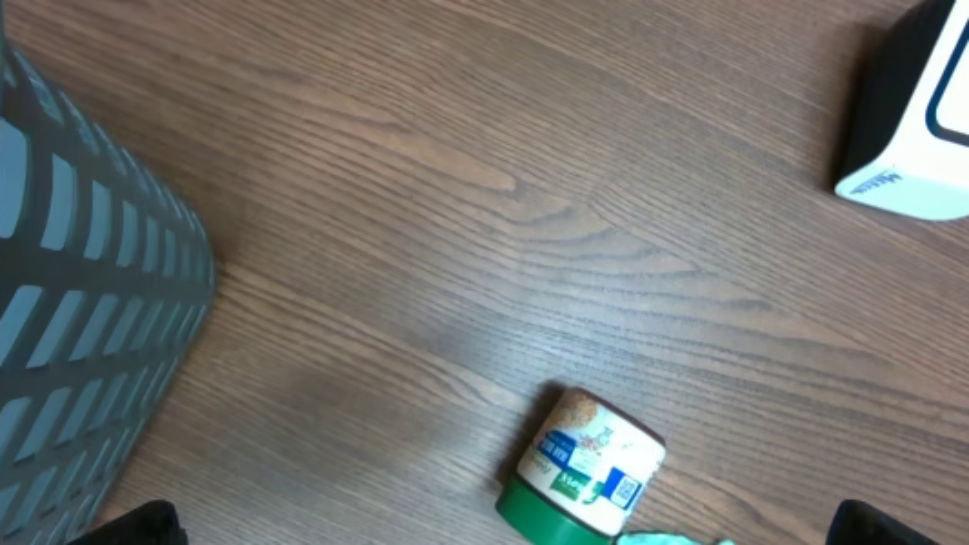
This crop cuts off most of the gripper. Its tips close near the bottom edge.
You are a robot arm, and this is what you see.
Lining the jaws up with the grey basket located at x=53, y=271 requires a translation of 11.1 centimeters left and 1.8 centimeters up.
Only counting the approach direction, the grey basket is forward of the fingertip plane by 7.5 centimeters.
